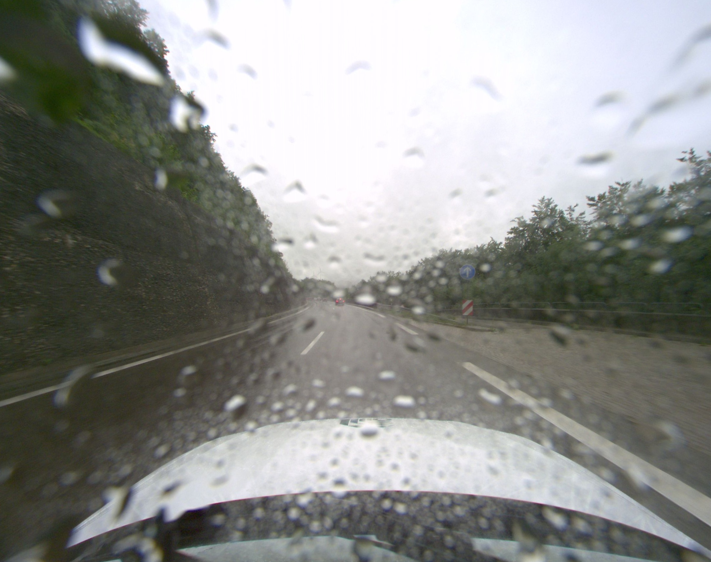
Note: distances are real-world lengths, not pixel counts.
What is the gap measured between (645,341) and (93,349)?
1665 centimetres

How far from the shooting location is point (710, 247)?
46.4ft

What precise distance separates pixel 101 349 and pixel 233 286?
1184cm

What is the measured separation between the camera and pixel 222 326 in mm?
16574

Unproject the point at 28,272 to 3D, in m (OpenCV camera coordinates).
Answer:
(-7.50, -0.18, 7.45)

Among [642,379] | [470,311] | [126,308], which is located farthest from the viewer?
[470,311]

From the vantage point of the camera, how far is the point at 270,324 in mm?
19947

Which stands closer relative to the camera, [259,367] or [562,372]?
[562,372]

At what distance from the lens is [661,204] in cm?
2324

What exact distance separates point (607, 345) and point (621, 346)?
1.06 feet

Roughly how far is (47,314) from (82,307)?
101cm

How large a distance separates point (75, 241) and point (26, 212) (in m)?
1.24

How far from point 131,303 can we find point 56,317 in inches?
107

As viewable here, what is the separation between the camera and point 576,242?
23.1 meters

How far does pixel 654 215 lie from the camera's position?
914 inches

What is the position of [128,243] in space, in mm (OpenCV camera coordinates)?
(-7989, -1276, 11440)

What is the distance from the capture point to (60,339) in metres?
7.64

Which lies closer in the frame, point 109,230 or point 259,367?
point 259,367

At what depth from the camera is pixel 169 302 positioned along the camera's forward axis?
1246 centimetres

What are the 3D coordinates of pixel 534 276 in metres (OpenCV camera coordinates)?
(14.45, -0.30, 25.24)

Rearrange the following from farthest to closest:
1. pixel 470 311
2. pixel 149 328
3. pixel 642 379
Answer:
pixel 470 311 → pixel 149 328 → pixel 642 379

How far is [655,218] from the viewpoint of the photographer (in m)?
23.0

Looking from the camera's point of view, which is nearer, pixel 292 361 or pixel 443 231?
pixel 292 361
